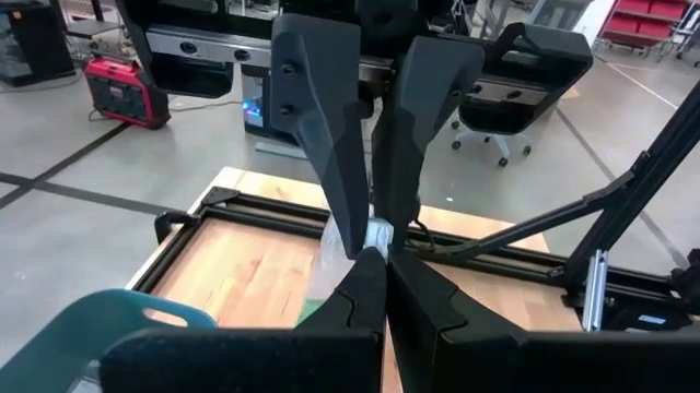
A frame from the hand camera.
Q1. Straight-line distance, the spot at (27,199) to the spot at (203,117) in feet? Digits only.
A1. 4

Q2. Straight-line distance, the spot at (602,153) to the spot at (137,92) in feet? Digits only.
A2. 12

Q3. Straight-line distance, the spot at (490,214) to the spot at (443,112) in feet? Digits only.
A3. 7

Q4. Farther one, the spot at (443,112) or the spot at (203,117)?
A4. spot at (203,117)

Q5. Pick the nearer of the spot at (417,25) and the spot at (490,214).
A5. spot at (417,25)

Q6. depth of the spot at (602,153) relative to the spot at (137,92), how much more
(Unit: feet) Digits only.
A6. 3

